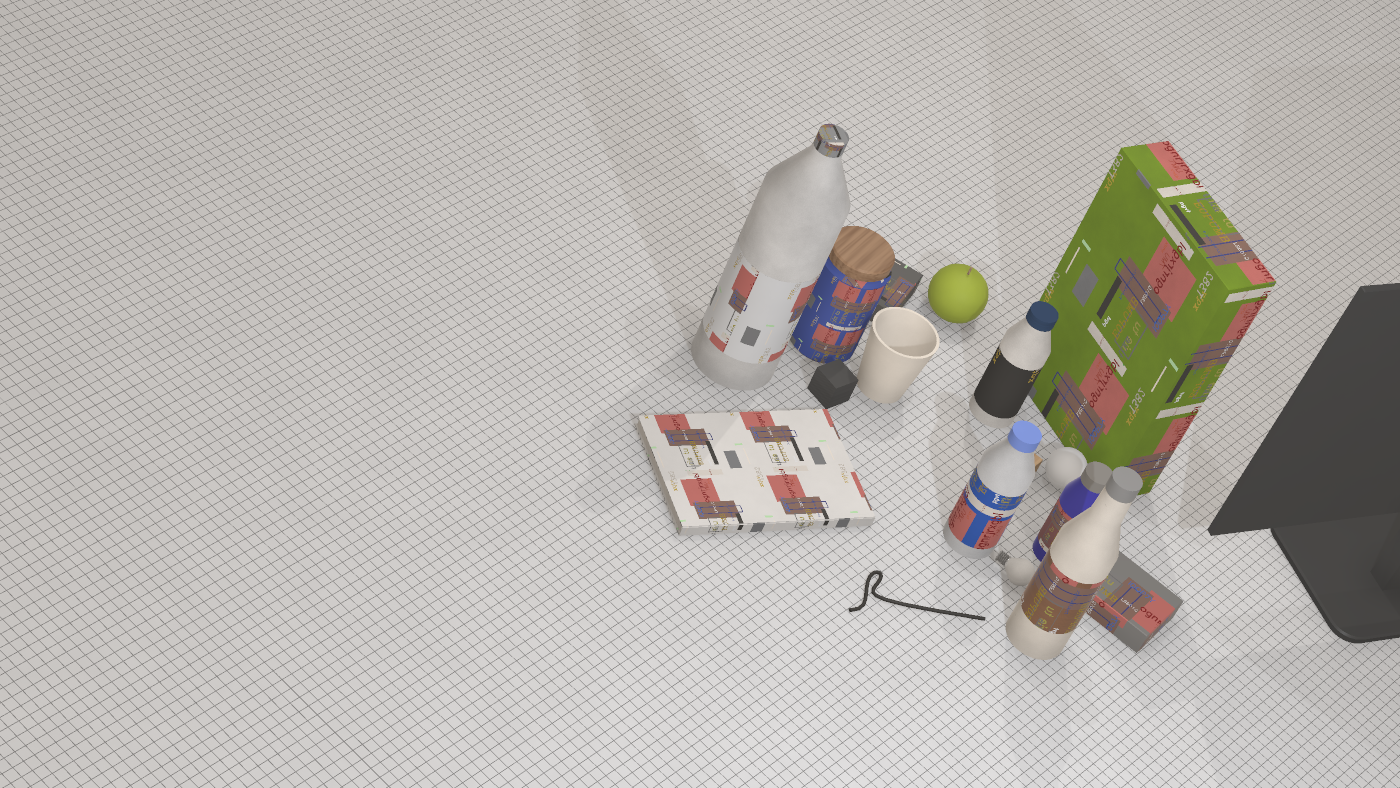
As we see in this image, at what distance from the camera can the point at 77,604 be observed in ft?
9.39

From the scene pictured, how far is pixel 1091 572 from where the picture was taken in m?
3.09

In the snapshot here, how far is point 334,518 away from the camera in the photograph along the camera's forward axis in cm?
302.2

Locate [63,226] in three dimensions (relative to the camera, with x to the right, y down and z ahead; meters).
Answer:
(-0.610, -0.161, 3.171)

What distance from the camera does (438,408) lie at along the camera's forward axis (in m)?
3.16

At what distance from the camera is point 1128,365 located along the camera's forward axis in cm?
328.8

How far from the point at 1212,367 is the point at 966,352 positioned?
0.30 m

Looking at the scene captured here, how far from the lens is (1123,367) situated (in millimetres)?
3295

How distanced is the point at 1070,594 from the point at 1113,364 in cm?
30.2

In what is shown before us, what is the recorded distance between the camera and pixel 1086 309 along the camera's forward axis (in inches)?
131.15

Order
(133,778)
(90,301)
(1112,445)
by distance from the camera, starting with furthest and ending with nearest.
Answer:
(1112,445) → (90,301) → (133,778)

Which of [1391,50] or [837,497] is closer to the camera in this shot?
[837,497]

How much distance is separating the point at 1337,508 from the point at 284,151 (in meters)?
1.11

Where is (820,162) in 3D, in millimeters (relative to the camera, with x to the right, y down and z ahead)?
(114, -219, 3128)

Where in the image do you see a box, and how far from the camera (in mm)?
[1145,313], 3254 mm

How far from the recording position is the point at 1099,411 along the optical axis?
3.34 metres

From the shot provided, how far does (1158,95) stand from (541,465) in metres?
1.08

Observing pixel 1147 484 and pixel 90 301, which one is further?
pixel 1147 484
